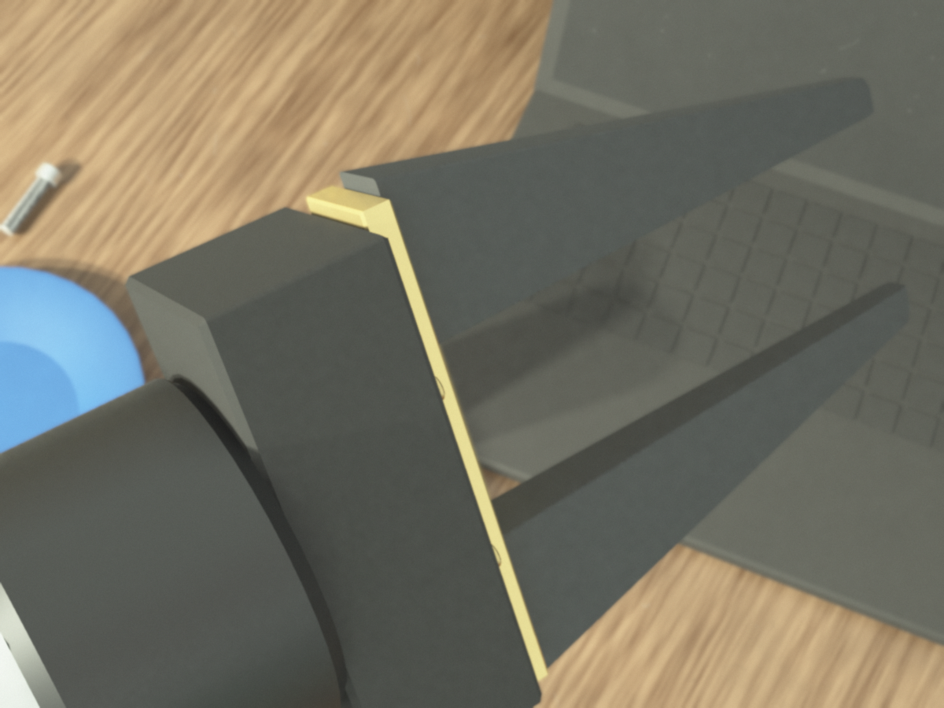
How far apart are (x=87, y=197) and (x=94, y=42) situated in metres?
0.103

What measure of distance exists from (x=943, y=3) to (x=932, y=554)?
261 mm

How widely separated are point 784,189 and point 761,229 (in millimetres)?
29

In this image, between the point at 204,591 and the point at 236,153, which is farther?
the point at 236,153

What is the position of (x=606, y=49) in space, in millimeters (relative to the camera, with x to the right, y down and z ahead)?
(71, -161, 716)

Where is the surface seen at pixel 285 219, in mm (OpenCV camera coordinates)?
(-33, -24, 237)

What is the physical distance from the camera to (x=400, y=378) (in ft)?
0.713

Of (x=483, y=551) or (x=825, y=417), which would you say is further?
(x=825, y=417)

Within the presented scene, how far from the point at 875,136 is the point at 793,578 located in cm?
23.2

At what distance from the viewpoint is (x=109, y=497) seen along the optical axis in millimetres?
200

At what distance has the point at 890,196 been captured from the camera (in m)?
0.709

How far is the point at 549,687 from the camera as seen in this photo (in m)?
0.620

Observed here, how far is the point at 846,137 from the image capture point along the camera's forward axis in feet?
2.289

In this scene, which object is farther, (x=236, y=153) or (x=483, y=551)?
(x=236, y=153)

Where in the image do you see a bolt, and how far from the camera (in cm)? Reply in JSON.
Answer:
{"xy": [32, 197], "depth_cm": 71.9}

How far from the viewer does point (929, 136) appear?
682 mm

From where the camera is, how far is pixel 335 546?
0.218 metres

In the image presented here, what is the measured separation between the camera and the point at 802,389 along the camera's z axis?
0.285 metres
